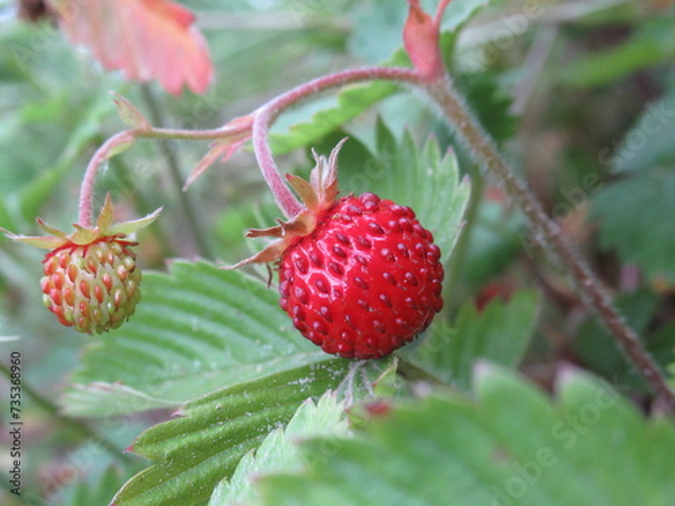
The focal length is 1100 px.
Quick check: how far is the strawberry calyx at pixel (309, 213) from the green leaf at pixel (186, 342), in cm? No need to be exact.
Approximately 2 cm.
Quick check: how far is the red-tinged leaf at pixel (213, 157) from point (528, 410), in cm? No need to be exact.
Approximately 3 cm.
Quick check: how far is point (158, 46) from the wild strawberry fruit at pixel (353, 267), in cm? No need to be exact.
Approximately 5 cm.
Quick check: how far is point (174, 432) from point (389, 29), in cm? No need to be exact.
Approximately 6 cm.
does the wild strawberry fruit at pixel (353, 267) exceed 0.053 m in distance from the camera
yes
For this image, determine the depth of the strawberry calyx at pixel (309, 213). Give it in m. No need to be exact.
About 0.08 m from the camera.
